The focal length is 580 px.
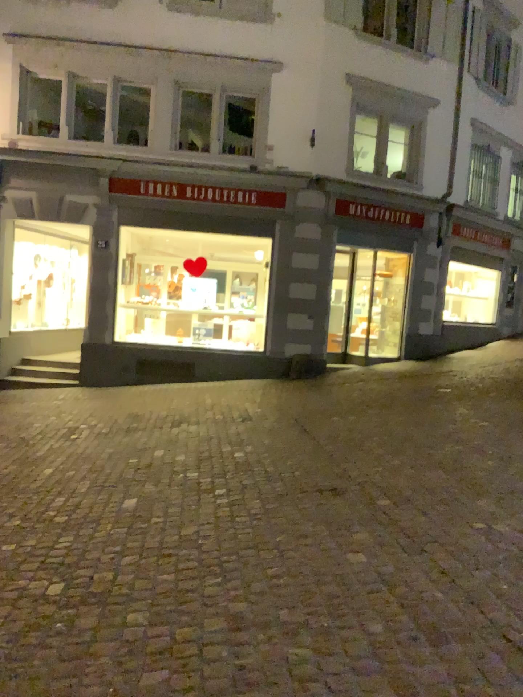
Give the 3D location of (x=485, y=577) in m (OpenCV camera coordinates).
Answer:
(1.03, 1.09, 2.67)

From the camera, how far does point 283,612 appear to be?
2447mm

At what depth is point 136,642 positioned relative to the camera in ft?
7.47

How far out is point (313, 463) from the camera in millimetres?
4766

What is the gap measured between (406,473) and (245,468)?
125cm

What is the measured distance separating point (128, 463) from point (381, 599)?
2.82 metres

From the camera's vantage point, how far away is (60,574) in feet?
9.54

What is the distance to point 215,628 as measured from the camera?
2.34 metres

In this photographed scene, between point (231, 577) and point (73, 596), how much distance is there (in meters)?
0.74

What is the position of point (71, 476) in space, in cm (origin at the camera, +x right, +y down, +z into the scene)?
(-147, 105, 450)

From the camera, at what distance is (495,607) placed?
7.91 feet

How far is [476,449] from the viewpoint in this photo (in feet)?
16.3

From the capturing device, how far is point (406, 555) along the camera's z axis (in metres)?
2.94

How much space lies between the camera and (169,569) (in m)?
2.91

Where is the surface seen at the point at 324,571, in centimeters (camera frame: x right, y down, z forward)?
(31, 112, 281)
